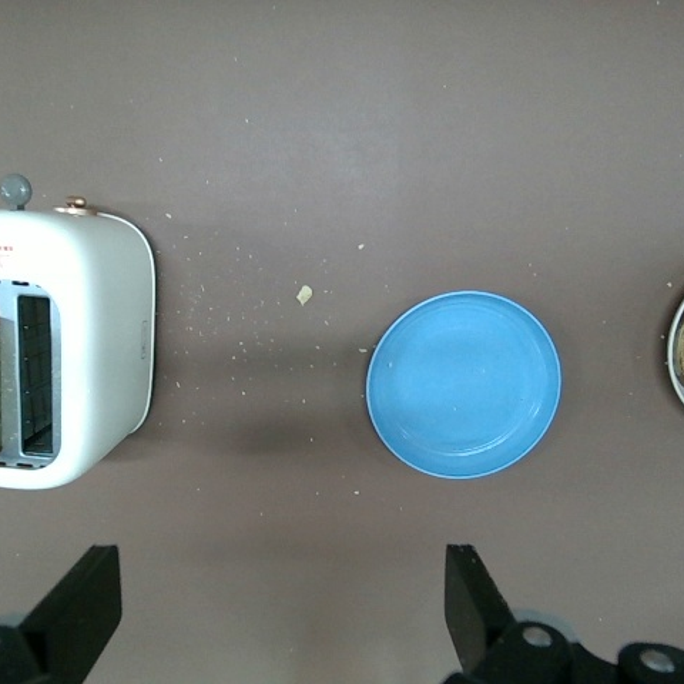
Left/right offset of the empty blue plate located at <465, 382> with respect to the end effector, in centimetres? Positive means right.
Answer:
16.2
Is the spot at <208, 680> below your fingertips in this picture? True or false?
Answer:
true
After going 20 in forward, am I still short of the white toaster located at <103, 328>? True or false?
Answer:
false
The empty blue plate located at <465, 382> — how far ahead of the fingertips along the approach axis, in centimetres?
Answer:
41.6
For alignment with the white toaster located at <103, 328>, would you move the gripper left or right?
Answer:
left
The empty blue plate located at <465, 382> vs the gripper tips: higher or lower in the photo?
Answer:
higher
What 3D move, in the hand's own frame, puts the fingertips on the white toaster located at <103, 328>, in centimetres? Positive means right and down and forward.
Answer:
[-16.3, -5.4, 27.9]
